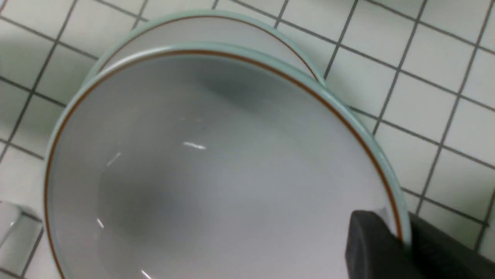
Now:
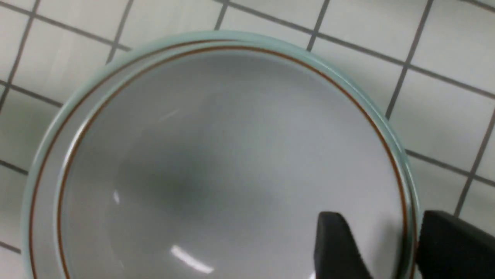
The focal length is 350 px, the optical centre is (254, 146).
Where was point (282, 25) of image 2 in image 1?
[256, 12]
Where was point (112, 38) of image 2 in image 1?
[137, 13]
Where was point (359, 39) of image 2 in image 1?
[308, 25]
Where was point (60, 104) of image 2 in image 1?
[97, 57]
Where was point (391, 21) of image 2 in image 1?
[329, 14]
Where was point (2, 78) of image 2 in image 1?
[52, 36]
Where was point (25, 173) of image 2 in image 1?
[66, 105]
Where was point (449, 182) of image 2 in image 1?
[362, 122]
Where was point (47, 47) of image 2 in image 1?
[88, 16]
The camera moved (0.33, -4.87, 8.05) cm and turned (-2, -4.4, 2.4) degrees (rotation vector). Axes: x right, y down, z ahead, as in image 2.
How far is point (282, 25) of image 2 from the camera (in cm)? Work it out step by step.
Match in image 1: (256, 12)
Lens distortion: small
Without the rotation = (256, 12) rotated by (2, 4.4, -2.4) degrees = (277, -3)
Shift in y = -3 - 25 = -28 px
Pixels from centre = -3 - 146 = -149 px
Depth = (focal length * move down - pixels from centre * move ahead) / shift = (350 * (-4.87) - (-149) * 8.05) / (-28) = (-1704.5 - (-1199.45)) / (-28) = -505.05 / (-28) = 18.0 cm
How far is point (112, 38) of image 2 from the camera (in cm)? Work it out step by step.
Match in image 1: (137, 13)
Lens distortion: small
Without the rotation = (137, 13) rotated by (2, 4.4, -2.4) degrees = (159, 7)
Shift in x = 159 - 112 = 47 px
Pixels from centre = 159 - 254 = -95 px
Depth = (focal length * move right - pixels from centre * move ahead) / shift = (350 * 0.33 - (-95) * 8.05) / 47 = (115.5 - (-764.75)) / 47 = 880.25 / 47 = 18.7 cm
